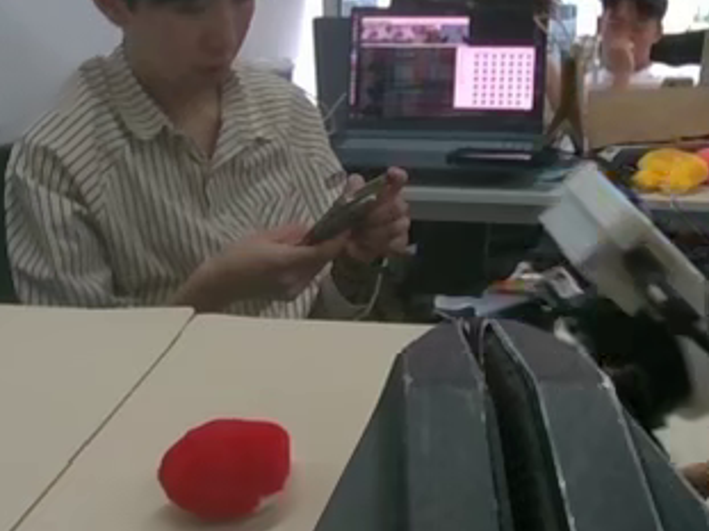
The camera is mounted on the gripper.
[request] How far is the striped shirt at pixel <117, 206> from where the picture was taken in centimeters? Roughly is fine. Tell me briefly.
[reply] It's about 99 centimetres away.
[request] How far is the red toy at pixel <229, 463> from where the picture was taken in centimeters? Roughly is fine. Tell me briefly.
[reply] It's about 48 centimetres away.
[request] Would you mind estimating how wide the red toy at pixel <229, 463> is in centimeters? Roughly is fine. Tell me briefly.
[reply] I'd estimate 7 centimetres.
